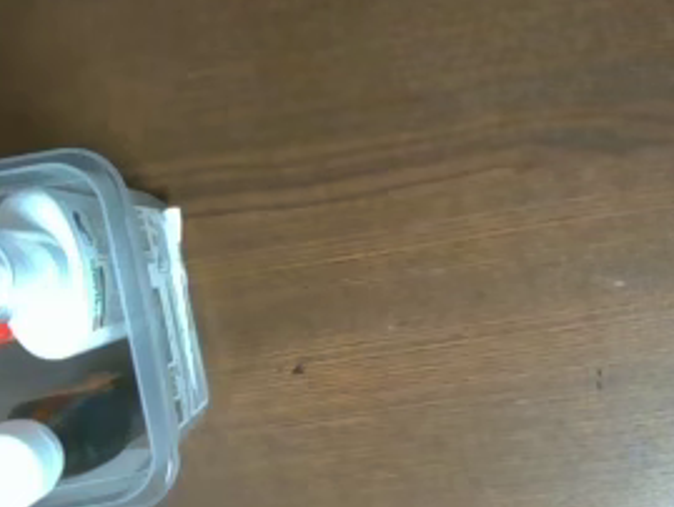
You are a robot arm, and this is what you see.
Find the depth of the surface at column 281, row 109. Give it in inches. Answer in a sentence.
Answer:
From where the picture was taken, the surface at column 281, row 109 is about 15.2 in away.
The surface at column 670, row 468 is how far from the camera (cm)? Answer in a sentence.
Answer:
The depth of the surface at column 670, row 468 is 37.1 cm.
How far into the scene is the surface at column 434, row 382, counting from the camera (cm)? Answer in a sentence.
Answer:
The surface at column 434, row 382 sits 38.2 cm from the camera.
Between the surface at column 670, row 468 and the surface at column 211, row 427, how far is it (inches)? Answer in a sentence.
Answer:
The distance from the surface at column 211, row 427 to the surface at column 670, row 468 is 8.7 in.
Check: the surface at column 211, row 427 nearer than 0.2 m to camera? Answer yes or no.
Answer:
No.
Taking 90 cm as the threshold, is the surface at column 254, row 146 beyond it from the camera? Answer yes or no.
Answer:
No.
